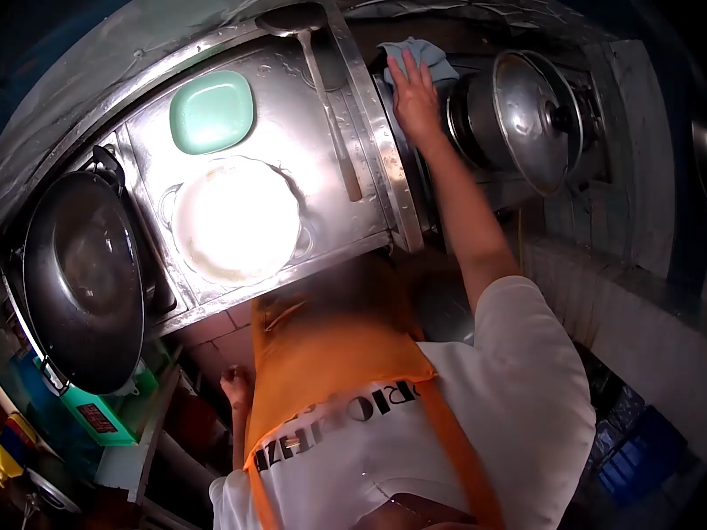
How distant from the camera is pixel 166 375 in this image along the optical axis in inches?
38.86

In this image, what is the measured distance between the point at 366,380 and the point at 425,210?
48.1cm

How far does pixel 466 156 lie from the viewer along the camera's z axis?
0.481m

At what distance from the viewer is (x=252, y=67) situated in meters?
0.351

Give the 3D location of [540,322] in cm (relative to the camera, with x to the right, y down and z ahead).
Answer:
(17.4, 5.0, 20.4)

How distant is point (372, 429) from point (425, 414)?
0.046 metres

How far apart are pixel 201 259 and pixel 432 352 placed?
1.189 ft

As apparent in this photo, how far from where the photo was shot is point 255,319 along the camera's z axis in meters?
0.585

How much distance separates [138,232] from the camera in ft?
1.313

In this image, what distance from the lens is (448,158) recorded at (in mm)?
356

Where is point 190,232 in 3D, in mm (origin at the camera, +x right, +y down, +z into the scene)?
(-256, -54, 372)

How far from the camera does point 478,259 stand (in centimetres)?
33.0

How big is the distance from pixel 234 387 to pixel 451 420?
0.510 metres

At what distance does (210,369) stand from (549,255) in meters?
1.813

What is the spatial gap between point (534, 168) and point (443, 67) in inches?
10.94

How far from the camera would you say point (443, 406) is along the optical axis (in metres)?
0.195

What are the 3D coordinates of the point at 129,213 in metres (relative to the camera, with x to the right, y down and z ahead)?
(-0.421, -0.106, 0.377)

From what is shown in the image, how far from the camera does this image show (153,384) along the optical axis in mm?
904
